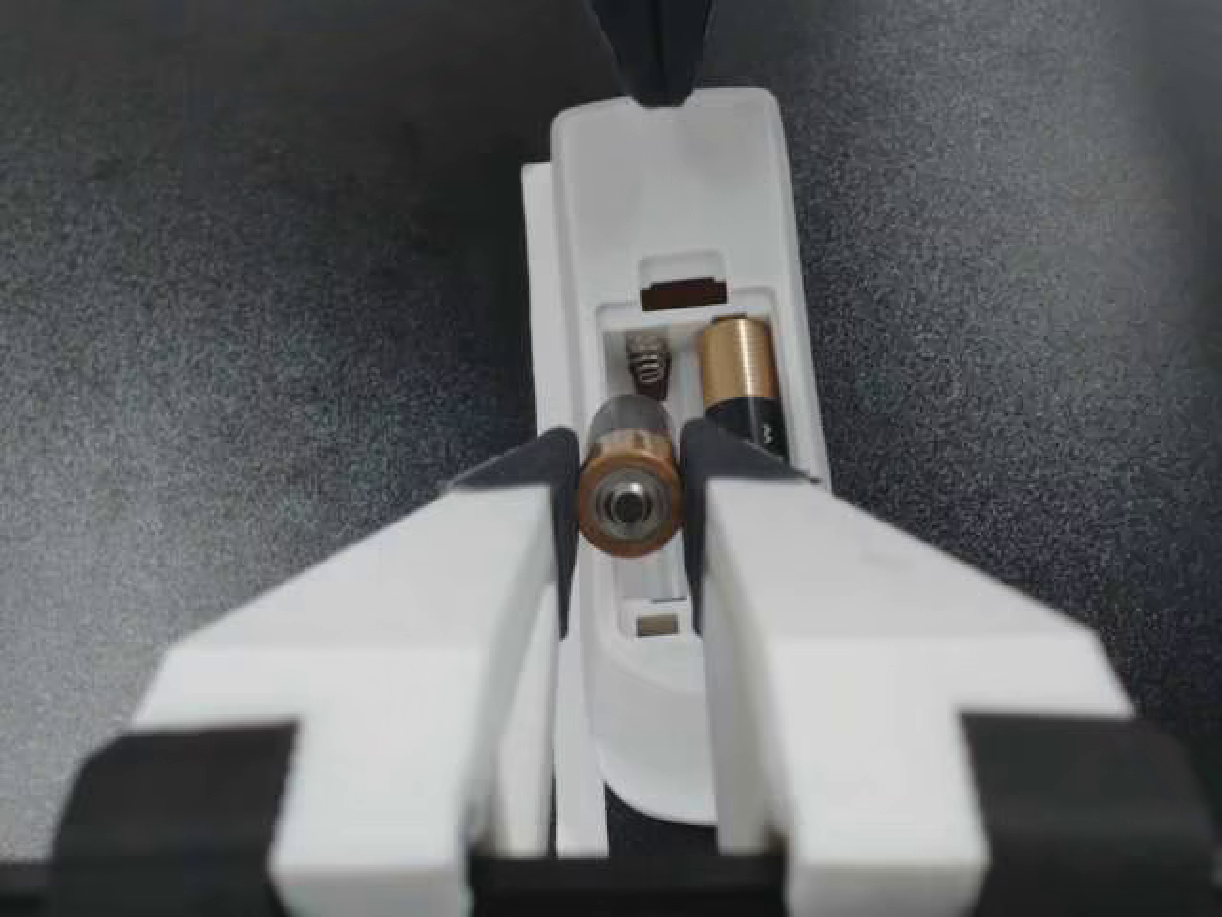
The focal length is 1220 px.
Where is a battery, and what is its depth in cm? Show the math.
Location: (739, 386)
Opposite edges: (704, 396), (778, 385)
Apparent size = √((778 − 704)² + (396 − 385)²) = 75 px
True size ≈ 1.3 cm
Depth = focal length × true size / apparent size = 1220 × 1.3 / 75 = 21.1 cm
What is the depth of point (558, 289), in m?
0.24
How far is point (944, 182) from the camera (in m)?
0.25
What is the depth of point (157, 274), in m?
0.26
